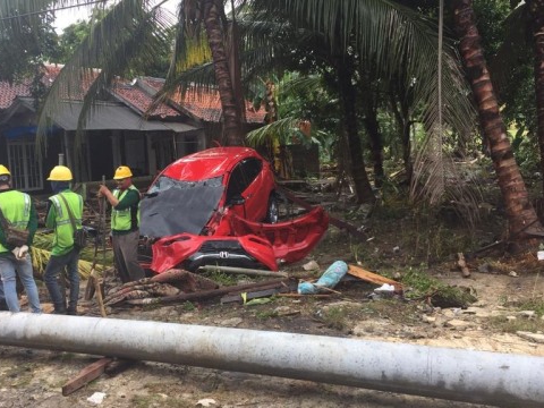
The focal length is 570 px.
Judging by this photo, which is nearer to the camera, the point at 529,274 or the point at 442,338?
the point at 442,338

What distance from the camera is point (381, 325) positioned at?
5.51m

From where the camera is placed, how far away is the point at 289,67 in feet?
45.6

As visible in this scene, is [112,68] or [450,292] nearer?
[450,292]

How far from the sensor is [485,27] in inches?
504

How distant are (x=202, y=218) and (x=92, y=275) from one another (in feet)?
6.45

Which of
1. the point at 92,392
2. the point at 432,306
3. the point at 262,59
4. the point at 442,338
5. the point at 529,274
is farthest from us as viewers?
the point at 262,59

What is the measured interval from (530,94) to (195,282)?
43.7 feet

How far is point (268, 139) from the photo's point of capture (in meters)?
17.9

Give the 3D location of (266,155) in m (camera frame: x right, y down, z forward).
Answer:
(-0.19, -1.72, 20.46)

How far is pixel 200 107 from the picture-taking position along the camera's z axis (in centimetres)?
2237

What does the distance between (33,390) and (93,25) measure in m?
7.99

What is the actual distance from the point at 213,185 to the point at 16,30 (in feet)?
14.2

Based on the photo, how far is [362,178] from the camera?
1386cm

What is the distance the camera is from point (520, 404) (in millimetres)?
3444

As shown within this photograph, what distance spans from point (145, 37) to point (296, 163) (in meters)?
13.8

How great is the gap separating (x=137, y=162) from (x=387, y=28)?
14914 mm

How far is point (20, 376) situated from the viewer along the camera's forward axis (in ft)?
15.1

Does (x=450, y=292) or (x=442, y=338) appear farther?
(x=450, y=292)

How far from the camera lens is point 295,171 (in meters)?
23.8

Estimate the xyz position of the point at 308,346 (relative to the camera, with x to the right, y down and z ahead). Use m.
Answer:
(0.25, 0.97, 3.92)

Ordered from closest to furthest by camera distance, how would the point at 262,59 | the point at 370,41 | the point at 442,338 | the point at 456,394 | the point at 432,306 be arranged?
the point at 456,394
the point at 442,338
the point at 432,306
the point at 370,41
the point at 262,59

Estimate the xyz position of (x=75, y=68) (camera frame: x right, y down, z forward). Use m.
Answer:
(-3.62, -2.50, 10.38)
